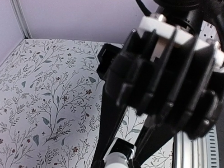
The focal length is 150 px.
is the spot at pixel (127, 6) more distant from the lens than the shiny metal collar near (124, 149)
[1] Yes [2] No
1

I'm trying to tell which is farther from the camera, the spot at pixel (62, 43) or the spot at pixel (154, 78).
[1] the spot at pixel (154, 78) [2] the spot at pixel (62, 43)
2

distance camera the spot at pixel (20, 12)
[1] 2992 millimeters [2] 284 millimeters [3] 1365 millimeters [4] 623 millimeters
4

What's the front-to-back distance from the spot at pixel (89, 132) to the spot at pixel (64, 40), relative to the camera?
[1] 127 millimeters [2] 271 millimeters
2

